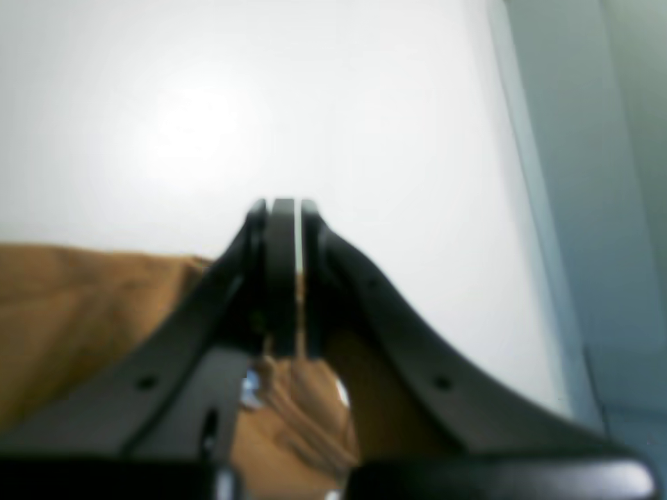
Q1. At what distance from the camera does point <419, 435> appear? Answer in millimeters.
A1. 58 millimeters

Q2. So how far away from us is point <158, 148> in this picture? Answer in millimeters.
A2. 209 millimeters

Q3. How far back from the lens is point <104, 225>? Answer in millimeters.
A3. 186 millimeters

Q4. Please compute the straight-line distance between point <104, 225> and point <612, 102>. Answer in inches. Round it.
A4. 24 inches

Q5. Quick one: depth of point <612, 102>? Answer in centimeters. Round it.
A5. 52 centimeters

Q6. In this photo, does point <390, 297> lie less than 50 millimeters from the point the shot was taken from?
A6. no

